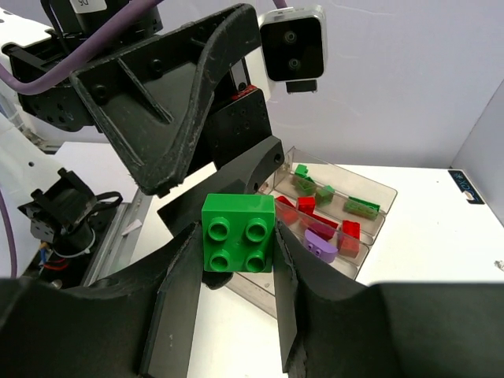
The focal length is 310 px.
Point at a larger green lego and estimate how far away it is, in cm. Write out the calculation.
Position in the image: (239, 220)
Opposite edges: (238, 194), (238, 271)
Size in pixels = 271 − 194 = 77 px
Physical size ≈ 3.4 cm
Depth = focal length × physical size / size in pixels = 310 × 3.4 / 77 = 13.7 cm
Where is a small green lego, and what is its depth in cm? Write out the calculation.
Position in the image: (324, 194)
Opposite edges: (315, 198), (334, 192)
Size in pixels = √((334 − 315)² + (198 − 192)²) = 20 px
Physical size ≈ 4.0 cm
Depth = focal length × physical size / size in pixels = 310 × 4.0 / 20 = 62.0 cm
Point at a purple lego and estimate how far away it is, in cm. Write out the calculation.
Position in the image: (316, 244)
Opposite edges: (304, 238), (335, 257)
Size in pixels = √((335 − 304)² + (257 − 238)²) = 36 px
Physical size ≈ 5.9 cm
Depth = focal length × physical size / size in pixels = 310 × 5.9 / 36 = 50.8 cm
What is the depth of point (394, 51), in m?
0.585
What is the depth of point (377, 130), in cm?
70.6
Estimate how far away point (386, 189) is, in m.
0.581
